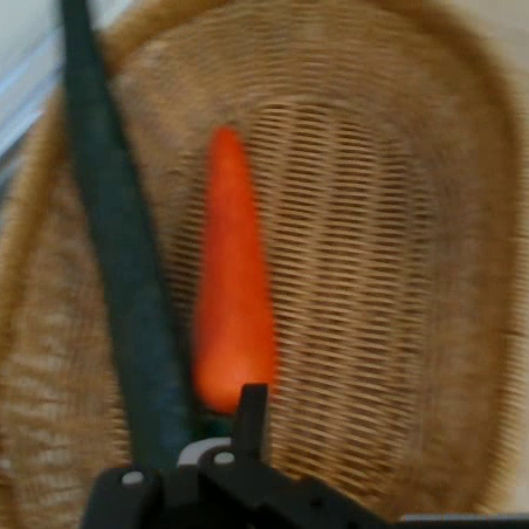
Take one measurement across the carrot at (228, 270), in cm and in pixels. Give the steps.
Physical size: about 3.6 cm
Edges: (201, 270), (267, 270)
Apparent size = 267 - 201 = 66 px
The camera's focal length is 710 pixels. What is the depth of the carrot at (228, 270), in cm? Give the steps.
Distance from the camera = focal length * physical size / apparent size = 710 * 3.6 / 66 = 38.7 cm
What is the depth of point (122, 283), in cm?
35.6
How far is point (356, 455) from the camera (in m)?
0.36
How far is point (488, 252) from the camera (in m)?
0.37
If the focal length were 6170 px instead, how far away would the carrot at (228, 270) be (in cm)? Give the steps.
Distance from the camera = focal length * physical size / apparent size = 6170 * 3.6 / 66 = 336.5 cm
